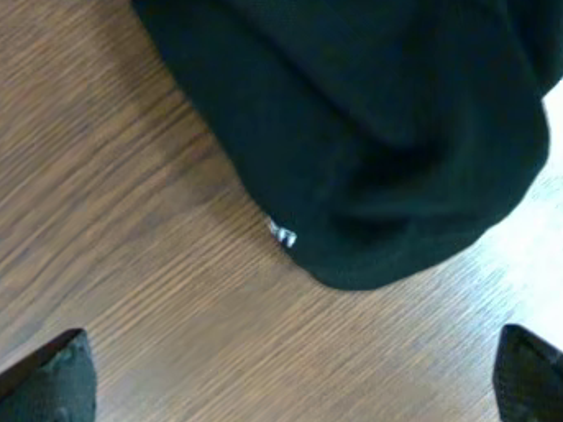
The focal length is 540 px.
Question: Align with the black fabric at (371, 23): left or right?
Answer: right

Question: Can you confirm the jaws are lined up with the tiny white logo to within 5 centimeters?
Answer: yes

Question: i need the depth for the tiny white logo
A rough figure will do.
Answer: about 17 centimeters

